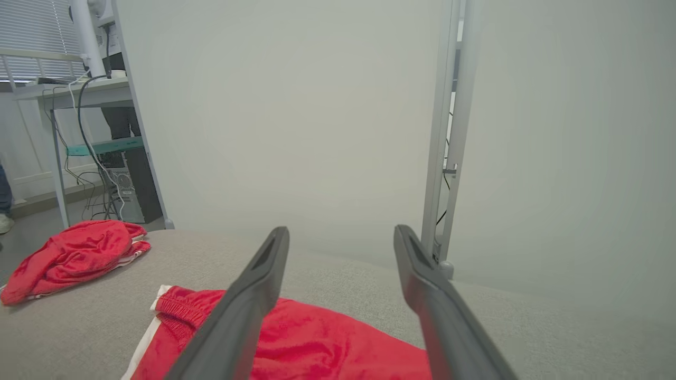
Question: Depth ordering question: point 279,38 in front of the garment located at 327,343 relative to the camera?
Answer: nope

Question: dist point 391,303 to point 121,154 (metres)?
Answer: 1.769

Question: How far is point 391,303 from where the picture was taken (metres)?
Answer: 0.353

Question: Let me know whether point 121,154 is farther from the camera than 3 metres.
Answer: nope

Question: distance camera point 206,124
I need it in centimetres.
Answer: 80.4

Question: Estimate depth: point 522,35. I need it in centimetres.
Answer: 47.3

